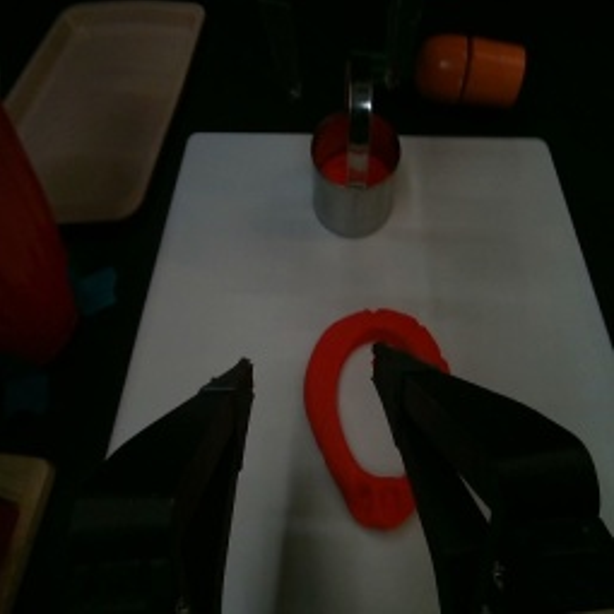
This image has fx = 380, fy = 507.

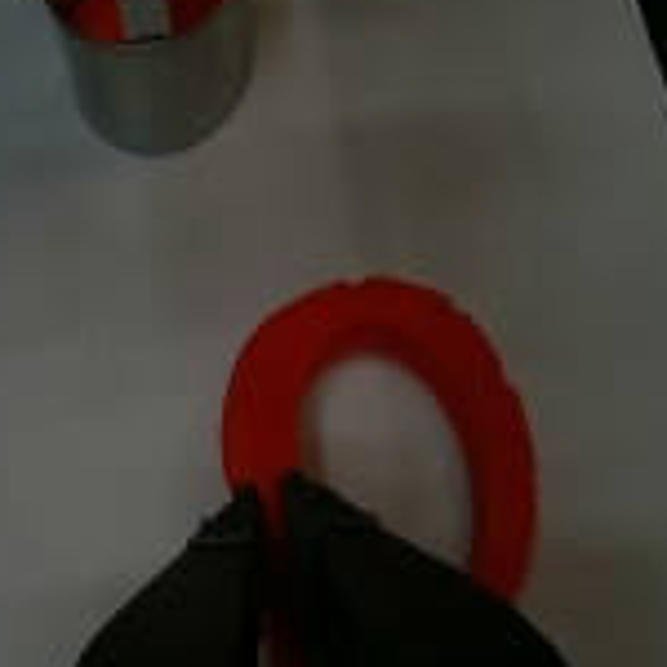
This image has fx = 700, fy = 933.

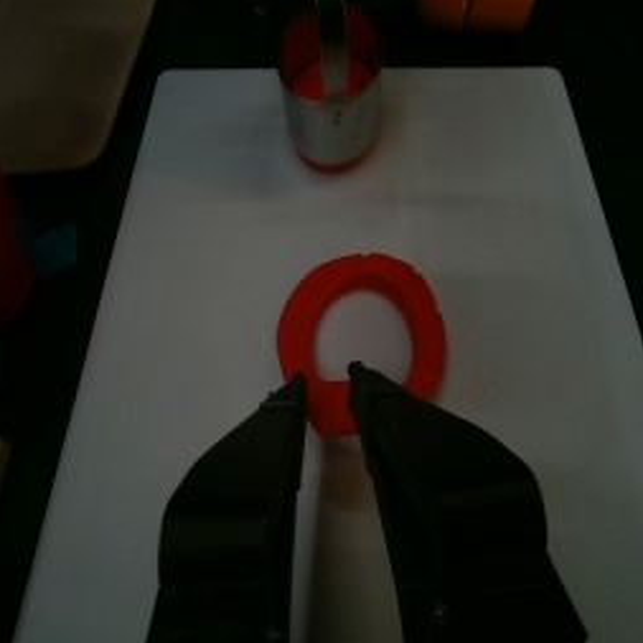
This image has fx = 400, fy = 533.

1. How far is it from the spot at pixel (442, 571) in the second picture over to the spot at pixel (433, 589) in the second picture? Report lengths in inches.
0.2 inches
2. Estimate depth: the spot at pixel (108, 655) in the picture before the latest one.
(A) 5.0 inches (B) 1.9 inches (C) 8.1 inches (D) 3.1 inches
D
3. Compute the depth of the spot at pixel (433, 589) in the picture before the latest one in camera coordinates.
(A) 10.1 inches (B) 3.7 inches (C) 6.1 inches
B
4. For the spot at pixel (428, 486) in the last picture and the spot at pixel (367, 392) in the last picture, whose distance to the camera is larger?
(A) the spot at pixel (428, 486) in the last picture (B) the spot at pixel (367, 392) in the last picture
B
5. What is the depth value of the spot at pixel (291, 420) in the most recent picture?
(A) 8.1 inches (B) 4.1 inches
B
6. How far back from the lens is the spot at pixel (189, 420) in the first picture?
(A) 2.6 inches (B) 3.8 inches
B
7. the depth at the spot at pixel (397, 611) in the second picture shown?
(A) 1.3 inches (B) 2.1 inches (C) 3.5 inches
C
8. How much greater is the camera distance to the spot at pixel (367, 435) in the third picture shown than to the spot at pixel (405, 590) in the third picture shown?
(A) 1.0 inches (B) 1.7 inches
A
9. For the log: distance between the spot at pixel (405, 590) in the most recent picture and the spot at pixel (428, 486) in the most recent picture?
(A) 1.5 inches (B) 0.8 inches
A
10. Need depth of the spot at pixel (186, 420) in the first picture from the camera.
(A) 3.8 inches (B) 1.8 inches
A
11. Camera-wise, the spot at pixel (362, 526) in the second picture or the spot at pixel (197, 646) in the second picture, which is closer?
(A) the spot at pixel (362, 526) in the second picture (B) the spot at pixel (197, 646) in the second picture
B
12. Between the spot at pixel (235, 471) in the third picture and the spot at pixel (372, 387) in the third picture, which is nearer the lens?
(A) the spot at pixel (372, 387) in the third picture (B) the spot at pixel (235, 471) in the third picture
B
